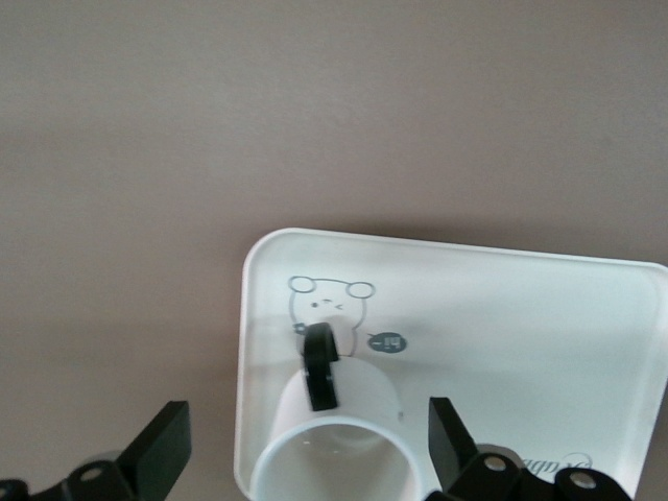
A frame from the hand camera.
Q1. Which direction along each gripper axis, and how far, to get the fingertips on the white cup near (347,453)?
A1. right by 0.018 m / down by 0.101 m / forward by 0.134 m

